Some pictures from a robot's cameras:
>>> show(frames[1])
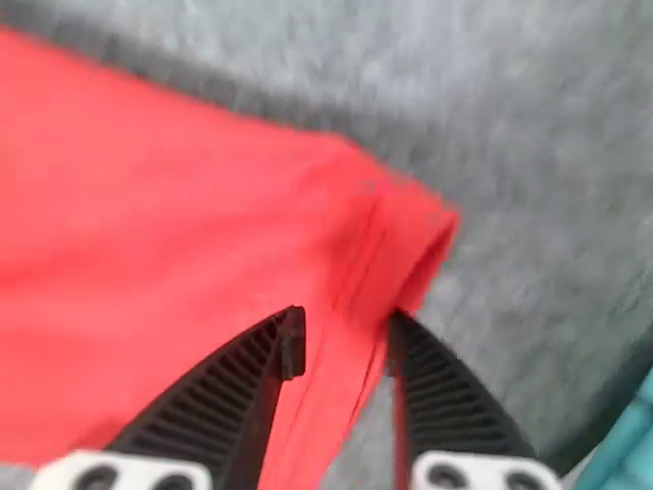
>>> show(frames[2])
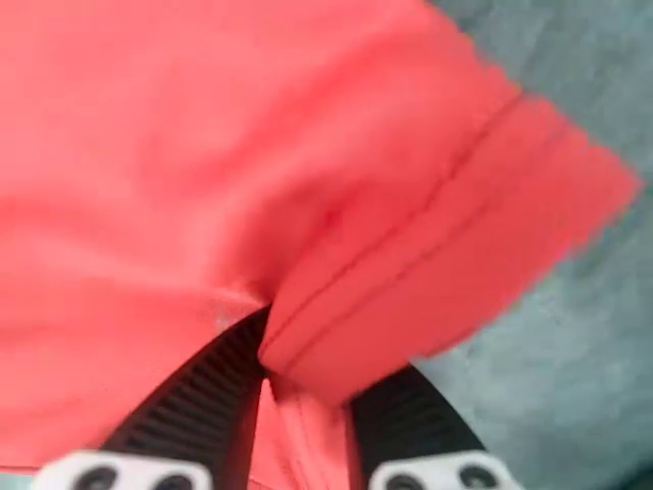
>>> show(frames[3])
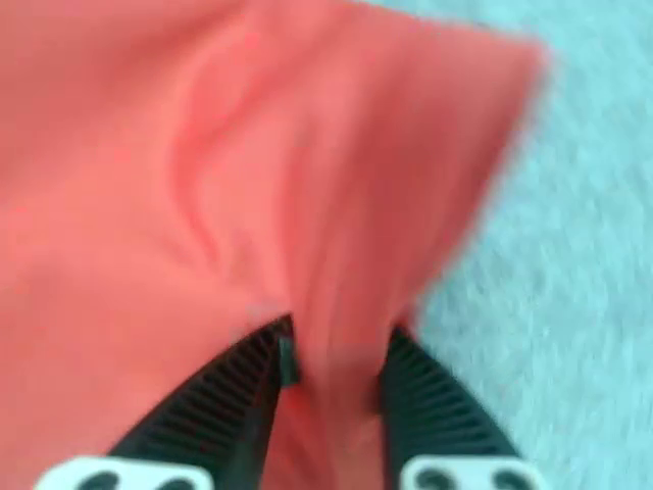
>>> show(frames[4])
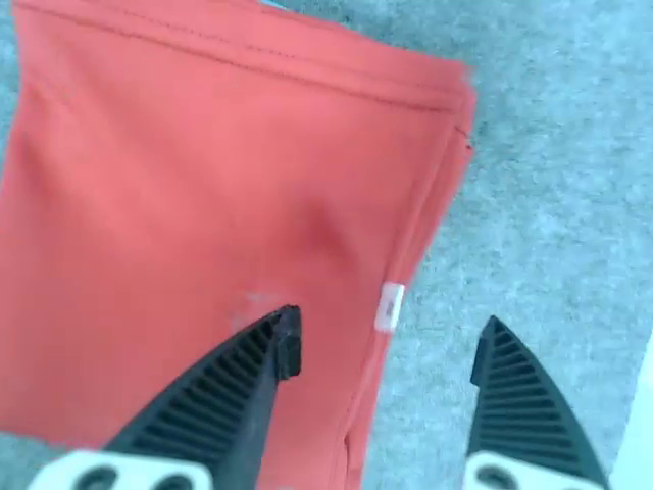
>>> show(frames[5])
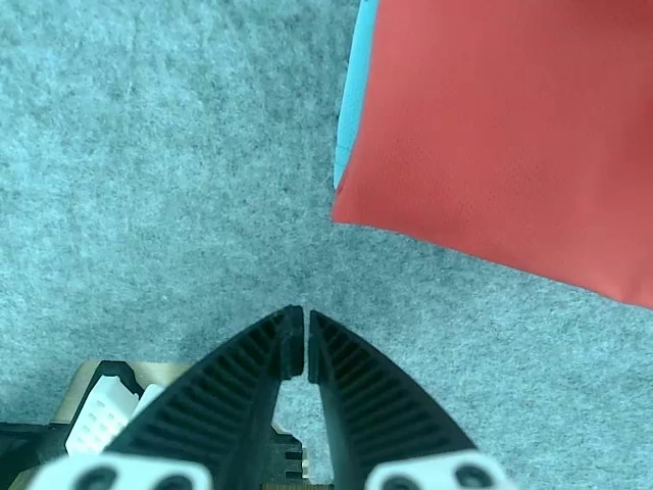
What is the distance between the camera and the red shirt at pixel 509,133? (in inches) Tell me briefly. 5.1 inches or so.
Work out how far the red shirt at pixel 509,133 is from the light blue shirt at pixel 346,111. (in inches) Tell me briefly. Roughly 2.0 inches in a straight line.
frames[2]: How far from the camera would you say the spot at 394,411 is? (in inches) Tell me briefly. 3.7 inches, roughly.
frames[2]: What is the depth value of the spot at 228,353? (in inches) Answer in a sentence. The spot at 228,353 sits about 4.2 inches away.
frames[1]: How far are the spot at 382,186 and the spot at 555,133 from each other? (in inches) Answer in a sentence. It comes to 2.4 inches.
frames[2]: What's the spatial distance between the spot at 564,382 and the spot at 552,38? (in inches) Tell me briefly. Around 3.8 inches.
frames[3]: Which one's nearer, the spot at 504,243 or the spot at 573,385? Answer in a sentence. It looks like the spot at 504,243 is nearer.
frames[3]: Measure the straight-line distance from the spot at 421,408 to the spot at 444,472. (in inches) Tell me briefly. ~0.8 inches
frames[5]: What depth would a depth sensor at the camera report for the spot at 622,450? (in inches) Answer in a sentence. The spot at 622,450 sits about 10.7 inches away.
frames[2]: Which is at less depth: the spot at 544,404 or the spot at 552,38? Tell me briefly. the spot at 552,38
